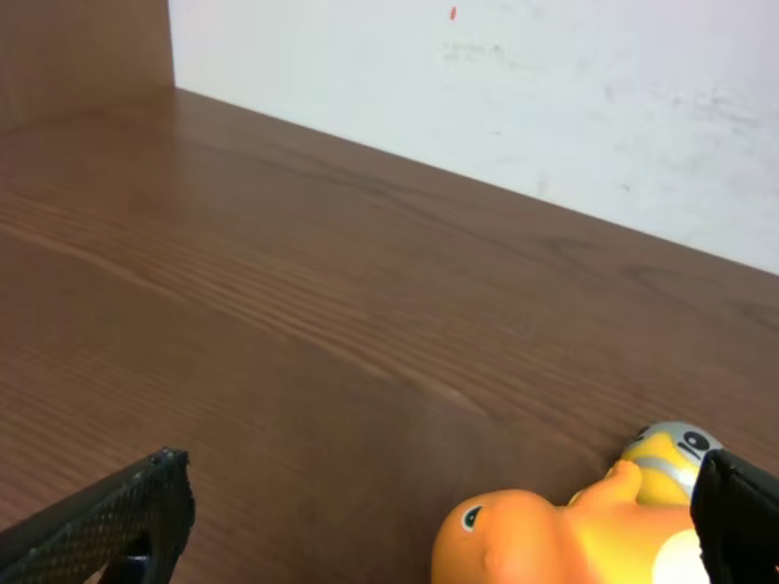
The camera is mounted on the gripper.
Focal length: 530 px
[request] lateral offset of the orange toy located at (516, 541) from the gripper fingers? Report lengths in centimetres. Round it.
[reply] Right by 3 cm.
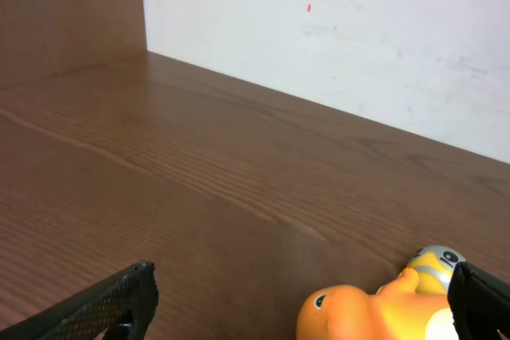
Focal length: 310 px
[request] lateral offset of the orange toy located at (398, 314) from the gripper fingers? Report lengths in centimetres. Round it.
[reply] Right by 7 cm.
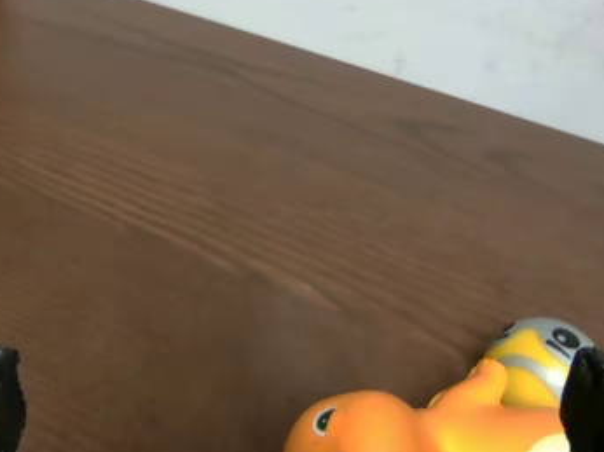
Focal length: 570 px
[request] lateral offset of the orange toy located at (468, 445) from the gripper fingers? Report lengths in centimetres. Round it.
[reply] Right by 7 cm.
